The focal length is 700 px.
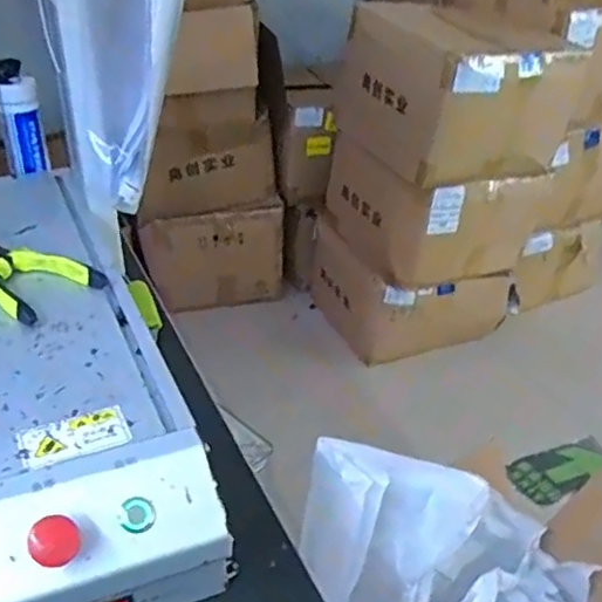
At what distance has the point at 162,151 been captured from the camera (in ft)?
6.54

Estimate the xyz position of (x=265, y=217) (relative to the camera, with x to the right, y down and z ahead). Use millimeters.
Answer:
(-116, -264, 2240)

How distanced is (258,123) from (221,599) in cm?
171.1

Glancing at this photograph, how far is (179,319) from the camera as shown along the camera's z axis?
2193 mm

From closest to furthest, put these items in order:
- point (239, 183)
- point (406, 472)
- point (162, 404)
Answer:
point (162, 404)
point (406, 472)
point (239, 183)

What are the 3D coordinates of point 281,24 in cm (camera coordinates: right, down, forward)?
(-6.5, -86.6, 225.1)

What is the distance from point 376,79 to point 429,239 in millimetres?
407

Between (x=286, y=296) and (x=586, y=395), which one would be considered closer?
(x=586, y=395)

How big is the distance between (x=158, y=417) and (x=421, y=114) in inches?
51.25

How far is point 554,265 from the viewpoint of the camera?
2.18 metres

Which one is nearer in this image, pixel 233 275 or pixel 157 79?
pixel 157 79

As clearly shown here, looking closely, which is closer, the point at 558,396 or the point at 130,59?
the point at 130,59

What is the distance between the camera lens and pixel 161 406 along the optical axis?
48.3cm

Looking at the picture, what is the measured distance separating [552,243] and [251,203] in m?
0.91

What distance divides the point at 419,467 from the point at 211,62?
1375mm

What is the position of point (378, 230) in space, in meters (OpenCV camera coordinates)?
(0.206, -0.188, 1.911)

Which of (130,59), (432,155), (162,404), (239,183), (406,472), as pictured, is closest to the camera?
(162,404)

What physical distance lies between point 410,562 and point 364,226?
132.7 centimetres

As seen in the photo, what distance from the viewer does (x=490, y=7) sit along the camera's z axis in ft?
6.28

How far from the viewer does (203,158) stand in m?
2.06

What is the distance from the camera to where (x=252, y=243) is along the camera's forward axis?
7.313 feet

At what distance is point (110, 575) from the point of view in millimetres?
410

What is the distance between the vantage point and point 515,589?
0.83m
